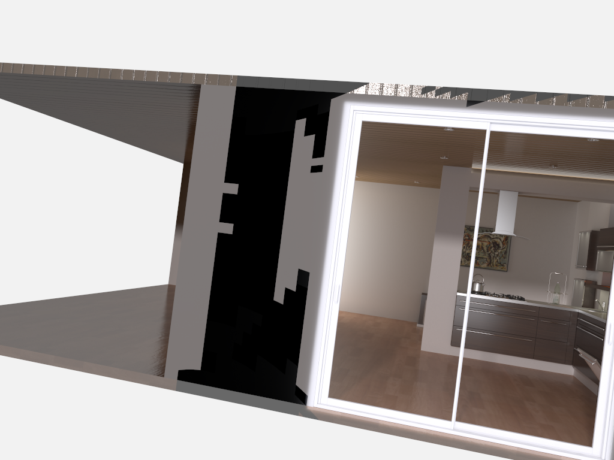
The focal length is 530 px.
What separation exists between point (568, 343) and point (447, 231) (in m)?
2.19

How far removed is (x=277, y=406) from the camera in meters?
4.59

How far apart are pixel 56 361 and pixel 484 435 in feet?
12.9

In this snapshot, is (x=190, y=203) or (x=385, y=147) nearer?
(x=190, y=203)

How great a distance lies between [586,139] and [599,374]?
88.8 inches

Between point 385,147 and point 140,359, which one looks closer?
point 140,359

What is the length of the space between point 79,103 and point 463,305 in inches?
225

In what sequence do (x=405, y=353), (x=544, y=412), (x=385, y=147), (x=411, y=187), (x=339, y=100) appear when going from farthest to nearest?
(x=411, y=187)
(x=405, y=353)
(x=385, y=147)
(x=544, y=412)
(x=339, y=100)

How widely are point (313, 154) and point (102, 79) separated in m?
2.25

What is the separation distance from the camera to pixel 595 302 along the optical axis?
25.6 ft

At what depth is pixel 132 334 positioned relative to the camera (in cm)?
641

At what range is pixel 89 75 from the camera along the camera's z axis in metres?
5.14

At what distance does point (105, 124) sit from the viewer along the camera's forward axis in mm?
7825

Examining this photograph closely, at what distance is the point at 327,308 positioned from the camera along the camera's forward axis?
4.53 metres

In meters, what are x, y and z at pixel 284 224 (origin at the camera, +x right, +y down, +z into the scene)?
(-0.20, -0.05, 4.64)

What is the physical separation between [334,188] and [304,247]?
0.57 metres

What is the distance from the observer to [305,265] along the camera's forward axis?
15.1 feet

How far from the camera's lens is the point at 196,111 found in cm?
607

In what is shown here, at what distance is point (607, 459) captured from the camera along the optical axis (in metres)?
4.01

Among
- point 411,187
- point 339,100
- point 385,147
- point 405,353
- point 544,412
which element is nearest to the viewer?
point 339,100

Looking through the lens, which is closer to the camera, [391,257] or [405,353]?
[405,353]

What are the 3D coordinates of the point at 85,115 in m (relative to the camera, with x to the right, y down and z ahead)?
(-3.01, -1.56, 7.23)

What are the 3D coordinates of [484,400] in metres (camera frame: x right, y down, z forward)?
(1.81, 1.74, 5.41)
